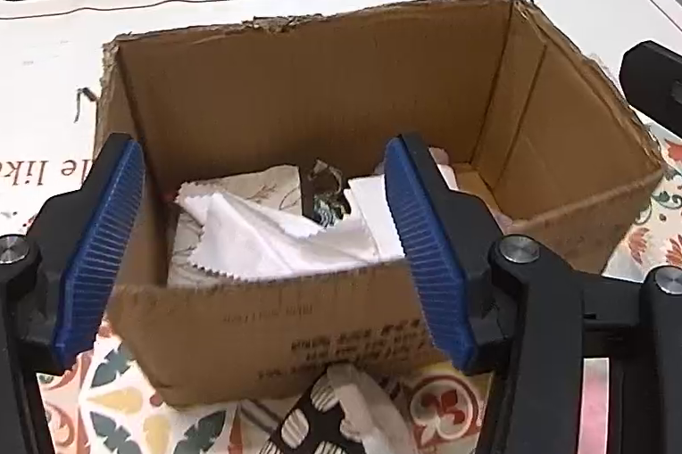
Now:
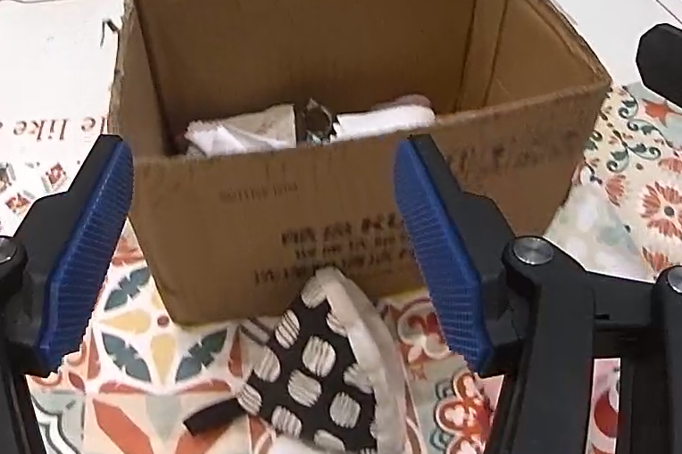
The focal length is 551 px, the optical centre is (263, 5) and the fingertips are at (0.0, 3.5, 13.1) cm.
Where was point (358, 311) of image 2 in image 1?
[373, 413]
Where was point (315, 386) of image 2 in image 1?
out of view
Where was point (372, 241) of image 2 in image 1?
[391, 339]
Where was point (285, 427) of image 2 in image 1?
out of view
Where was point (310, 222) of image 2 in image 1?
[323, 332]
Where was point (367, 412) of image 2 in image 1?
out of view
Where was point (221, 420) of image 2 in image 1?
out of view
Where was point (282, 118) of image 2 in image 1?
[285, 181]
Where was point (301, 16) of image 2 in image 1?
[308, 68]
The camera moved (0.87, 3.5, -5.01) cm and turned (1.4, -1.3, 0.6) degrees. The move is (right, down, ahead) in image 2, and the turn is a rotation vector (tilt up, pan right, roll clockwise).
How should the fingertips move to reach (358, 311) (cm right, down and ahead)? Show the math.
In image 1: (373, 413)
Lens distortion: too large to triangulate
Estimated depth ≈ 22.9 cm
Right of the camera ≈ 4.5 cm
Down from the camera ≈ 14.5 cm
From the fingertips = (right, down, depth) - fingertips = (4.5, 14.5, 22.9) - (0.0, 3.5, 13.1) = (4.5, 11.0, 9.8) cm
If I closed now, would that point be between the fingertips? no
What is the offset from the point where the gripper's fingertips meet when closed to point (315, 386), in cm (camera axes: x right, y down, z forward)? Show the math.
In image 1: out of view, so can't triangulate
Estimated depth ≈ 22.2 cm
Right of the camera ≈ 2.6 cm
Down from the camera ≈ 18.7 cm
From the fingertips = (right, down, depth) - fingertips = (2.6, 18.7, 22.2) - (0.0, 3.5, 13.1) = (2.6, 15.2, 9.1) cm
If I closed now, would that point be between the fingertips? no
